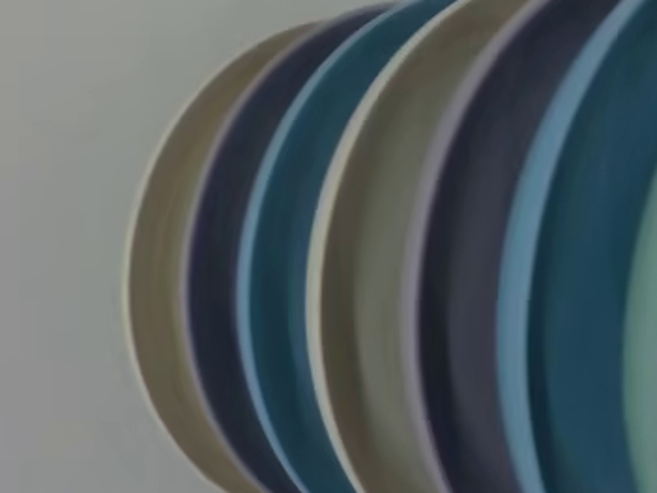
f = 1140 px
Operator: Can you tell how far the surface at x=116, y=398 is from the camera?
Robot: 47.3 cm.
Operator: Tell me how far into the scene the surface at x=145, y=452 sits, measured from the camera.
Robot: 48.1 cm.
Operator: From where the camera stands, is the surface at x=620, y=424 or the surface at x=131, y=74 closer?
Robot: The surface at x=620, y=424.
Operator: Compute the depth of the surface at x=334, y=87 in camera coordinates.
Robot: 31.4 cm.
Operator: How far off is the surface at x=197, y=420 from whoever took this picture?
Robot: 36.1 cm.
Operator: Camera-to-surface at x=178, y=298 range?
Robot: 34.5 cm.
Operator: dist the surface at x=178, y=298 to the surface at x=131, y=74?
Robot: 16.5 cm.
